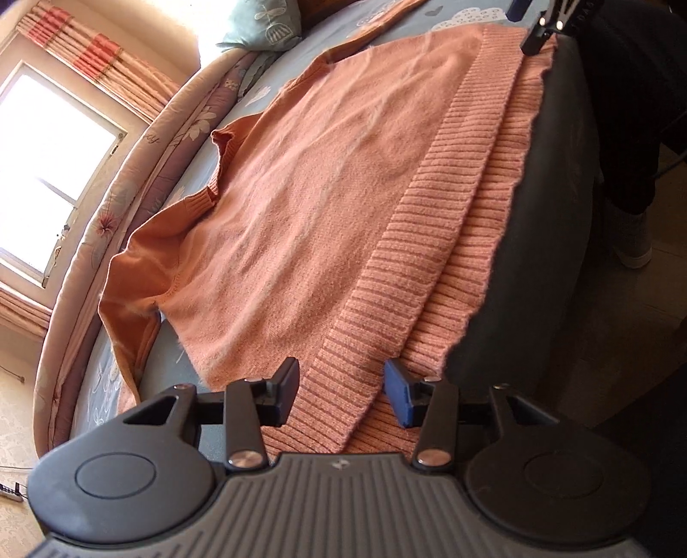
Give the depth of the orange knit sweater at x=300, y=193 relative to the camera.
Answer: 30.4 cm or so.
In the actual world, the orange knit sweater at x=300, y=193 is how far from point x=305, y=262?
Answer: Estimated: 9.4 cm.
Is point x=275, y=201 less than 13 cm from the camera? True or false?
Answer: false
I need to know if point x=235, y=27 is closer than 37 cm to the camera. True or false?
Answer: false
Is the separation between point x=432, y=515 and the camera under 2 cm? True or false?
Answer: false
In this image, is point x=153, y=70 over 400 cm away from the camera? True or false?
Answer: false
